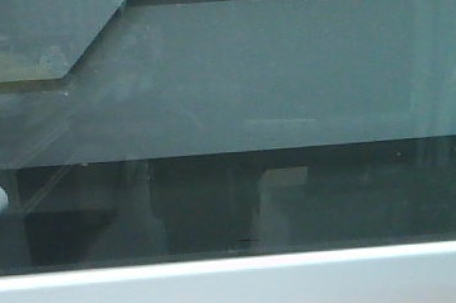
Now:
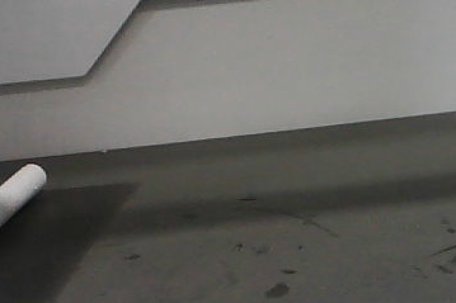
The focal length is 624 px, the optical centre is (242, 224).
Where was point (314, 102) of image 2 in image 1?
[326, 116]
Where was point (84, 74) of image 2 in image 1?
[62, 75]
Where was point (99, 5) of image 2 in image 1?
out of view
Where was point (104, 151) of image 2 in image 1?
[84, 164]
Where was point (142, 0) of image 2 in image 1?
out of view
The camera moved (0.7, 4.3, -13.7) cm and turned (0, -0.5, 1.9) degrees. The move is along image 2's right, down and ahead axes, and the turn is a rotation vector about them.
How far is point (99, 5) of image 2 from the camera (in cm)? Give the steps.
Same point in image 1: out of view, so can't triangulate
Depth ~ 97.9 cm
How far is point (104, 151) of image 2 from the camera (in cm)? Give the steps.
Same point in image 1: (84, 164)
Lens distortion: small
Without the rotation = (84, 164) rotated by (0, 0.5, -1.9) degrees = (88, 169)
Disparity in y = 169 - 151 = 18 px
Pixels from centre = 169 - 224 = -55 px
Depth = (focal length * move down - pixels from centre * move ahead) / disparity = (624 * 4.3 - (-55) * (-13.7)) / 18 = (2683.2 - 753.5) / 18 = 1929.7 / 18 = 107.2 cm
